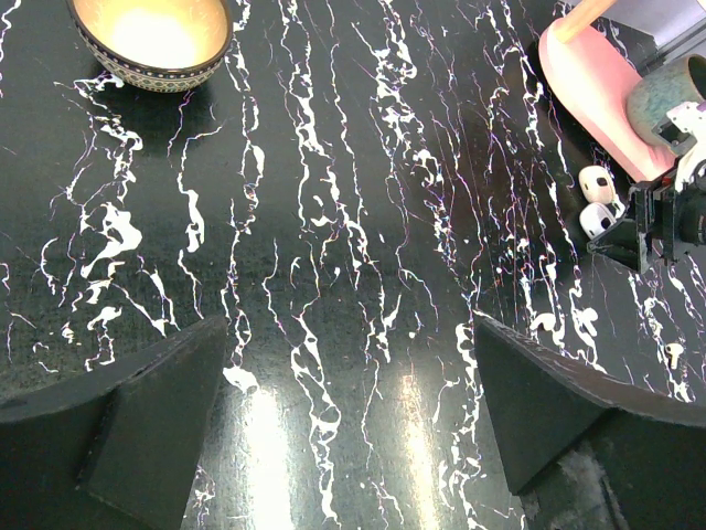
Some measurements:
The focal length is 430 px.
| pixel 179,99 depth | 36 centimeters. |
| pixel 602,464/pixel 531,465 farther from lens | Pixel 531,465. |
| depth to pixel 519,382 | 11 centimeters. |
